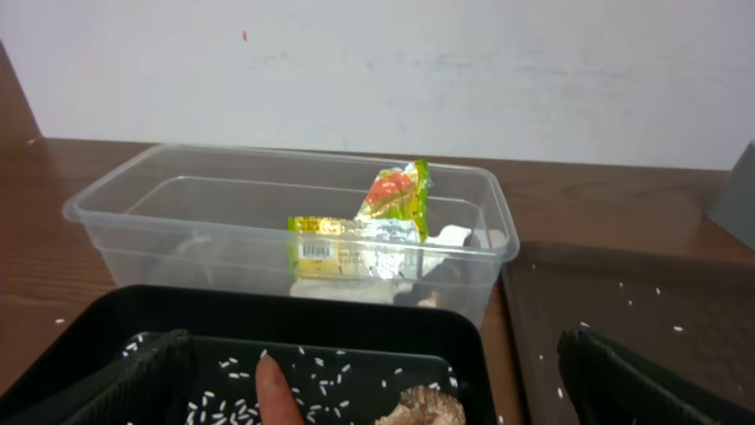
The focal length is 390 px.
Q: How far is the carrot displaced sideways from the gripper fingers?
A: 65 millimetres to the left
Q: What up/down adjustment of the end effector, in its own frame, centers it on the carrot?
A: 132 millimetres down
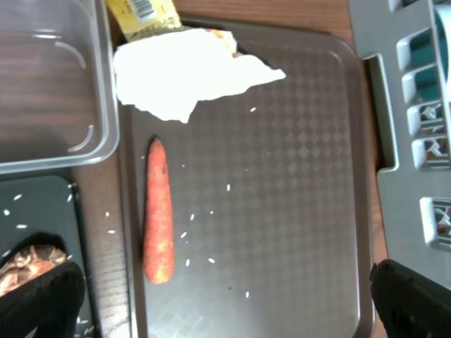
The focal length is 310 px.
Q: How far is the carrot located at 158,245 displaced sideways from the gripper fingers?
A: 66 millimetres to the left
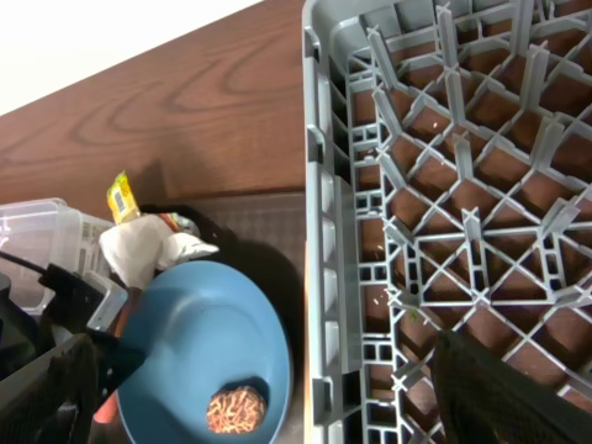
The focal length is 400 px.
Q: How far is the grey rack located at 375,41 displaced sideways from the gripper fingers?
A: 86 millimetres to the right
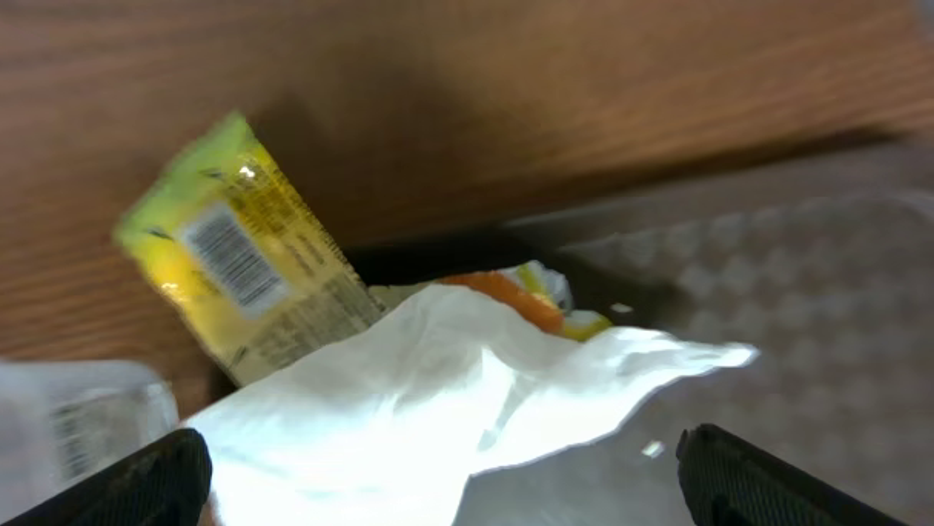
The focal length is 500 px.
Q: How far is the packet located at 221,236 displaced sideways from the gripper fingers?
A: 60 millimetres to the left
